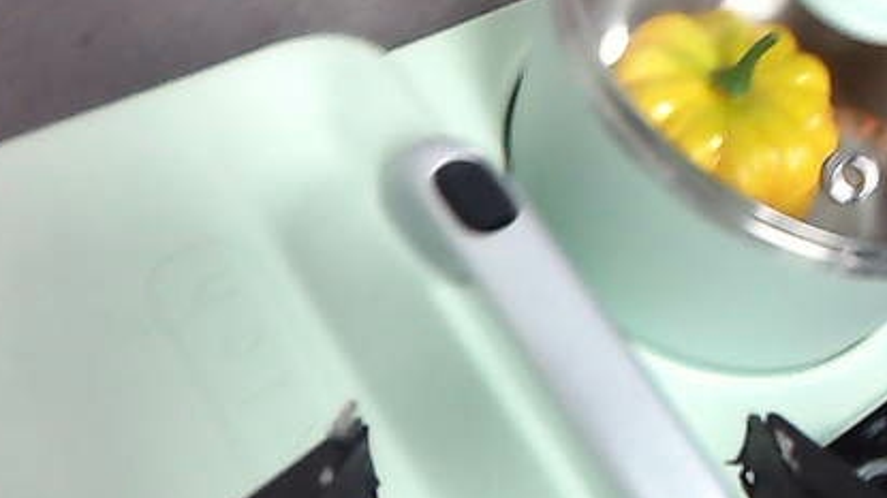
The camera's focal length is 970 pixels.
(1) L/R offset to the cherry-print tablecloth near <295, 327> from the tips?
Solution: I don't see any cherry-print tablecloth in this image.
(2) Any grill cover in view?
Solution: Yes.
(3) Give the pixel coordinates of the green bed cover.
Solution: This image doesn't seem to have a green bed cover in it.
